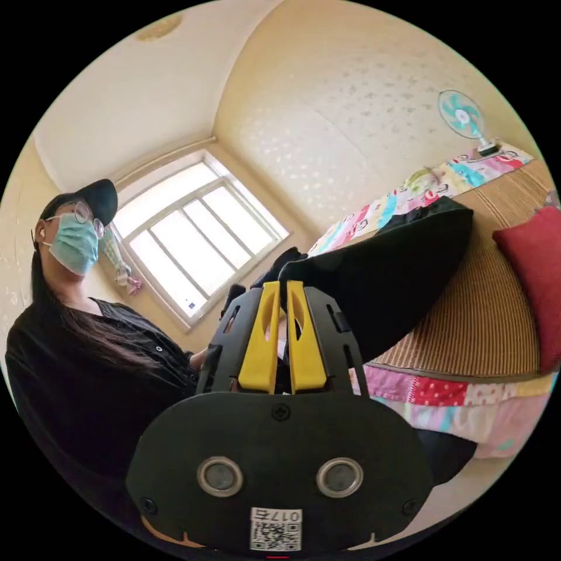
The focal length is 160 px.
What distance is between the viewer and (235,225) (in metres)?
2.229

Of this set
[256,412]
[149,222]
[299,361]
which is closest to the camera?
[256,412]

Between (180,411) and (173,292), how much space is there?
216.2 cm

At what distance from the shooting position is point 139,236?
1637 millimetres

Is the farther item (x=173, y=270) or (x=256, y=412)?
(x=173, y=270)

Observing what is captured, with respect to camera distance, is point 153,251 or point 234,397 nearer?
point 234,397

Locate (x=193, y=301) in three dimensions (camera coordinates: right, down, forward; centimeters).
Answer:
(-108.9, 16.0, 185.9)

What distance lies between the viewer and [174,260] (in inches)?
71.74

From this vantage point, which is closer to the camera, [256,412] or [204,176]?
[256,412]

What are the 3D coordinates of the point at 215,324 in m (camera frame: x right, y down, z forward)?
(-0.788, 0.434, 1.847)

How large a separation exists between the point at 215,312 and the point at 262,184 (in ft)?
6.573

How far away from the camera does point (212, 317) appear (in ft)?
6.077

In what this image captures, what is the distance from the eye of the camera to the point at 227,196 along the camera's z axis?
7.321 feet

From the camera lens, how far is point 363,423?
0.039m

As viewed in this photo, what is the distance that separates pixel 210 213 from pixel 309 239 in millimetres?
1525

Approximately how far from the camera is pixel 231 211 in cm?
223.1

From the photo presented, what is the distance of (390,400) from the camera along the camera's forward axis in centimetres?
24.4

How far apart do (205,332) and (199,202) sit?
1.813 meters

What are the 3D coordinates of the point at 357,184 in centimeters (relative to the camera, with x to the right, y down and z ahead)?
(79.7, -108.4, 141.2)

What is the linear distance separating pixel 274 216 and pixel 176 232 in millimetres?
1401

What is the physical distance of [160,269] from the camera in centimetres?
173.9

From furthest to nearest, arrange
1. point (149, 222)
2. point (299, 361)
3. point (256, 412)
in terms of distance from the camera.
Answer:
1. point (149, 222)
2. point (299, 361)
3. point (256, 412)

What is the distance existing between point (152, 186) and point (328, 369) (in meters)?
2.968
